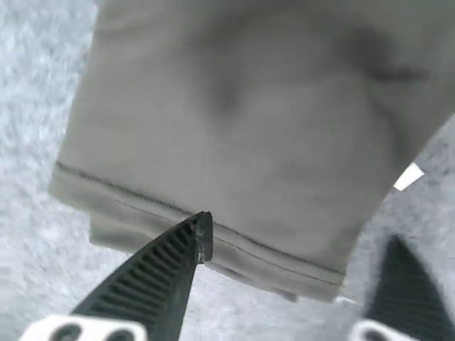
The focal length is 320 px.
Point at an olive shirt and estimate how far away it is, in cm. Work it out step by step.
Pixel: (249, 106)
Edge pixels: (60, 150), (420, 150)
Apparent span = 420 − 60 = 360 px
Actual span ≈ 20.3 cm
Depth = focal length × actual span / apparent span = 320 × 20.3 / 360 = 18.0 cm
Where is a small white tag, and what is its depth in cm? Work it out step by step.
Pixel: (409, 177)
Edge pixels: (397, 189), (419, 167)
Apparent span = √((419 − 397)² + (189 − 167)²) = 31 px
Actual span ≈ 1.7 cm
Depth = focal length × actual span / apparent span = 320 × 1.7 / 31 = 17.5 cm
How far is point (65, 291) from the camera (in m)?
0.229
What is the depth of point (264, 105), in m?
0.167
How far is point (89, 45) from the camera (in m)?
0.163
